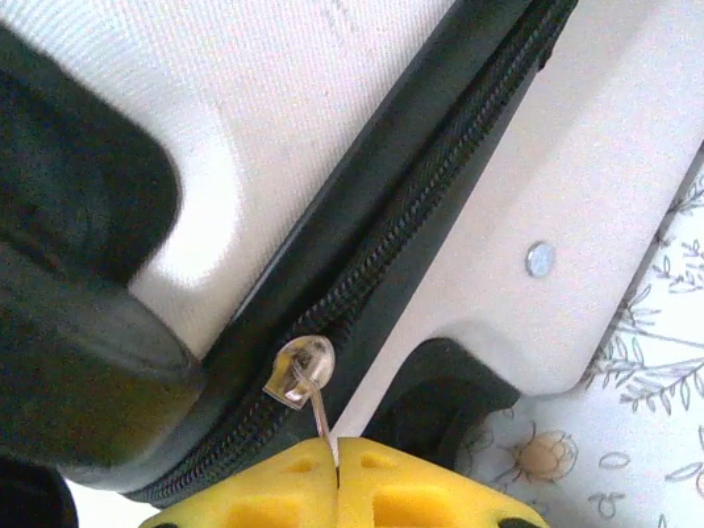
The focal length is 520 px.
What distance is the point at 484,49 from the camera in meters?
0.100

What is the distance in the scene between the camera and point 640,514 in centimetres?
14.4

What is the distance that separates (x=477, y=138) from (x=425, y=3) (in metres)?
0.027

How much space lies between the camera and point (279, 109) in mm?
82

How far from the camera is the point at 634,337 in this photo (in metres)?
0.173

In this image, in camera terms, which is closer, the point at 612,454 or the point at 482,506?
the point at 482,506

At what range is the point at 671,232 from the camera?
0.185 meters

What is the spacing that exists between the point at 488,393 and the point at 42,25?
14.3cm

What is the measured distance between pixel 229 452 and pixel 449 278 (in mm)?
68

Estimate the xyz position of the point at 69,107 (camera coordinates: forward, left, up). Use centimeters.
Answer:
(6.8, 3.8, 2.1)

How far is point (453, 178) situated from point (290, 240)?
0.035m

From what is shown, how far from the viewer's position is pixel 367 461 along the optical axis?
8.1cm

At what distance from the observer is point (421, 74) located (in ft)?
0.306

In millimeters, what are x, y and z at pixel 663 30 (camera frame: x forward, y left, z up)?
(149, -89, 66)

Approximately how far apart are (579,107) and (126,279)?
121 mm

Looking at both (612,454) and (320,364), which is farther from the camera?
(612,454)

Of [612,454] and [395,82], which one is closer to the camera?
[395,82]

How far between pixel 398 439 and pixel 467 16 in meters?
0.106

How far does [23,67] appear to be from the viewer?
0.064 metres

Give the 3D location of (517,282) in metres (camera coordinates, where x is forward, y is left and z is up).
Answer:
(0.144, -0.046, -0.005)

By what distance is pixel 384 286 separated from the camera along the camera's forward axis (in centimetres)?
10.6

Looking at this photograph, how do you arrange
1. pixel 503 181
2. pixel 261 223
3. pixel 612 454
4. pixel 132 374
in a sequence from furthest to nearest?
pixel 612 454, pixel 503 181, pixel 261 223, pixel 132 374

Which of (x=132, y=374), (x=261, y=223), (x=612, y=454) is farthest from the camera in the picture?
(x=612, y=454)
